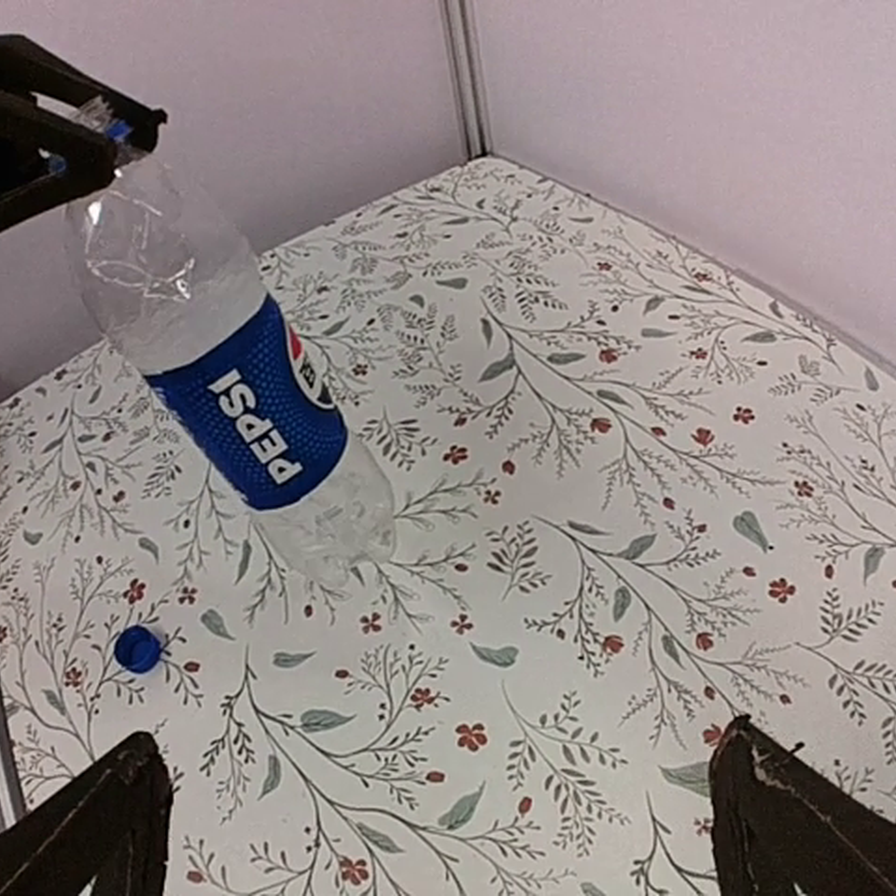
In image terms, the vertical direction the bottle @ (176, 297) must move to reach the blue cap @ (139, 648) is down.
Centring the blue cap @ (139, 648) horizontally in the photo means moving it to the right.
Distance to the camera of the bottle, compared with the blue cap @ (139, 648): closer.
The gripper is, relative to the bottle in this image, on the right.
